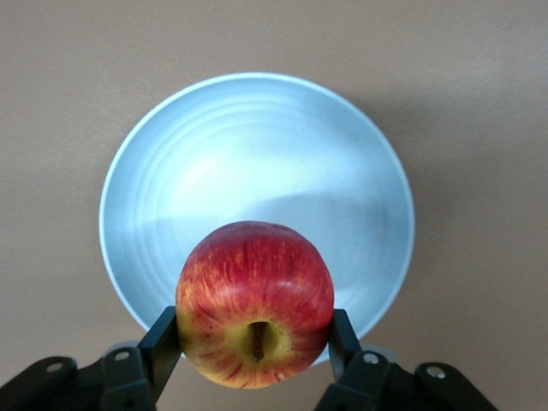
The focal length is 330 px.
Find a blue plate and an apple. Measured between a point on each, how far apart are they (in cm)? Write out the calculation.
Blue plate: at (271, 147), depth ≈ 21.3 cm
Apple: at (255, 295), depth ≈ 12.3 cm
Gap across the image ≈ 7.2 cm
Depth gap = 21.3 - 12.3 = 9.0 cm
Straight-line distance = √(gap across the image² + depth gap²) = √(7.2² + 9.0²) = 11.5 cm
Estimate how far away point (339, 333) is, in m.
0.133
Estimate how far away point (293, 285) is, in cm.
12.6
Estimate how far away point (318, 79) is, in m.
0.211
